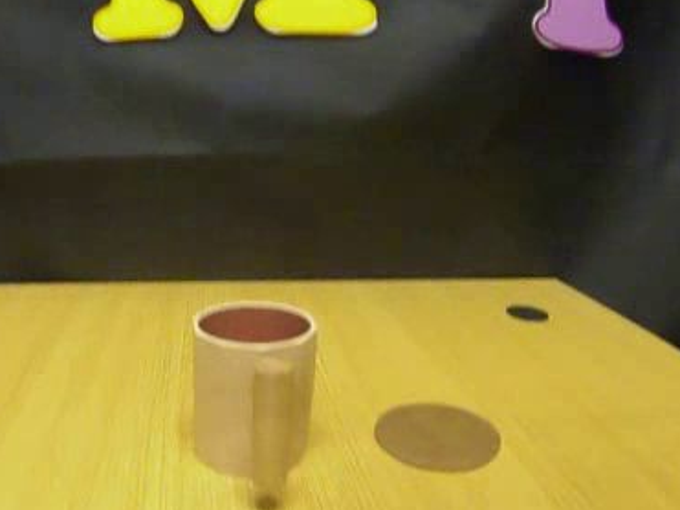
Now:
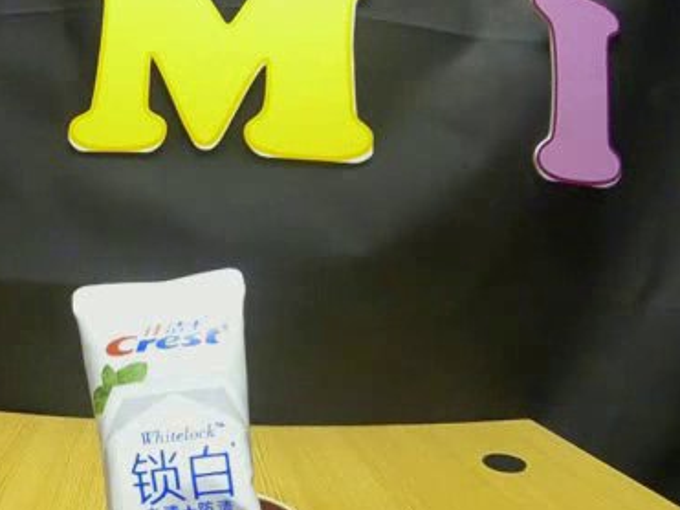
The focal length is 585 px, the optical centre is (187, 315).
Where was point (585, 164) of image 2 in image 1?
[585, 33]
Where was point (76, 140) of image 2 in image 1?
[100, 32]
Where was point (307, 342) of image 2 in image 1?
[331, 203]
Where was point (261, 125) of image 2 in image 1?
[270, 6]
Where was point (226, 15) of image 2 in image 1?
out of view
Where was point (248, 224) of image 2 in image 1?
[267, 94]
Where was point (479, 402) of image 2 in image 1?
[502, 259]
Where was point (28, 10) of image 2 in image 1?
out of view
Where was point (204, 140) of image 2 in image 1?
[219, 22]
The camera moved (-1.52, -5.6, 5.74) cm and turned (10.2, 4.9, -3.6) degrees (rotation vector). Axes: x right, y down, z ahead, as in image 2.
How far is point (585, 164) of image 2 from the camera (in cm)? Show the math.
Match in image 1: (585, 33)
Lens distortion: too large to triangulate
Estimated depth ≈ 58.4 cm
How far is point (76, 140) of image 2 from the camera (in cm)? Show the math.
Match in image 1: (100, 32)
Lens distortion: too large to triangulate
Estimated depth ≈ 62.6 cm
